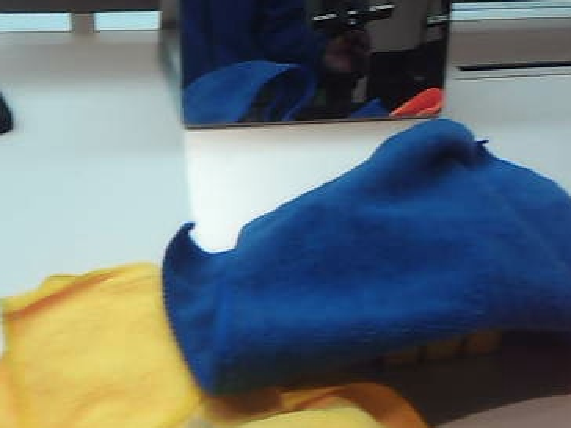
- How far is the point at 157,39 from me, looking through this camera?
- 65 centimetres
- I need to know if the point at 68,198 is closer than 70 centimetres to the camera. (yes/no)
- Yes
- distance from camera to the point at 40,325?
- 28 centimetres
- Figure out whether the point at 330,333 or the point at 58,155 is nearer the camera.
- The point at 330,333
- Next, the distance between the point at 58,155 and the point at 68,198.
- 5 centimetres
